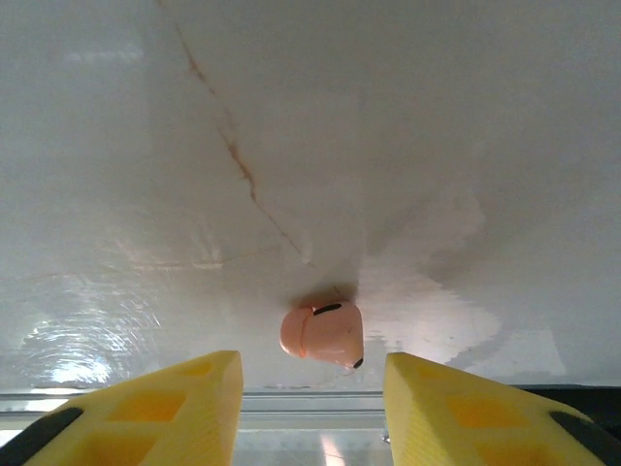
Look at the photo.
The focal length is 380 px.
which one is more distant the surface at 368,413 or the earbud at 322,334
The surface at 368,413
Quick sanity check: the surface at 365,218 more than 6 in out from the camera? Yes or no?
No
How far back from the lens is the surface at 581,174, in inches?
2.6 in
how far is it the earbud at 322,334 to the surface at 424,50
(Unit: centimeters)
6.8 cm
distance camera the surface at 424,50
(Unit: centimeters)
5.0 cm
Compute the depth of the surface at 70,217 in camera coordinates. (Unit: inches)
3.0 in
